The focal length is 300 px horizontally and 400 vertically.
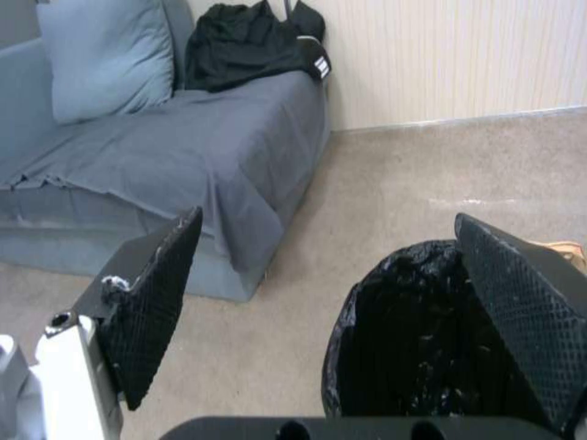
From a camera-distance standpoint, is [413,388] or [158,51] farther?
[158,51]

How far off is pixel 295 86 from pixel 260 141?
0.867ft

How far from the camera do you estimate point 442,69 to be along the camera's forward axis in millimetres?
1039

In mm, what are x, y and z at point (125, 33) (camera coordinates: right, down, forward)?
(-606, -520, 1076)

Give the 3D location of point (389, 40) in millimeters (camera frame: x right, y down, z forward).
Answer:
(333, -488, 1054)

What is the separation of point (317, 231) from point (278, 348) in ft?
1.02

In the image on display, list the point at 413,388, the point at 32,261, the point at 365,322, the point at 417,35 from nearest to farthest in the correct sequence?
1. the point at 365,322
2. the point at 413,388
3. the point at 417,35
4. the point at 32,261

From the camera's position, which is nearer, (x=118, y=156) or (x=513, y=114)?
(x=118, y=156)

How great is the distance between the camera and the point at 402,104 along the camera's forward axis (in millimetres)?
1138

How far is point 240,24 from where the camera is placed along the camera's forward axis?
1071 millimetres

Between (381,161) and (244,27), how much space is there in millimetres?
594

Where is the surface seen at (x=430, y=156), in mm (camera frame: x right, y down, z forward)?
(445, -173, 988)

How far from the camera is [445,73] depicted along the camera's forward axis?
1.04 metres

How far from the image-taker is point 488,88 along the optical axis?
1.02 m

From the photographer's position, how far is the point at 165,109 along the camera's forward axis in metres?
1.01

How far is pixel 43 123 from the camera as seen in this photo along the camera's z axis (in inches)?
52.14

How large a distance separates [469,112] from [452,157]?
0.732 feet

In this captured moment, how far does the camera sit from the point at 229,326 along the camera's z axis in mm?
720

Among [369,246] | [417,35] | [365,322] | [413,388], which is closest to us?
[365,322]

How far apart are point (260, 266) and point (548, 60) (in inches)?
39.18

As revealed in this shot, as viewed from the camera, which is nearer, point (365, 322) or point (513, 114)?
point (365, 322)

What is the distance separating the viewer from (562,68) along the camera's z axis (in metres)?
0.93

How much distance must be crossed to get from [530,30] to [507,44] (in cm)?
5.7
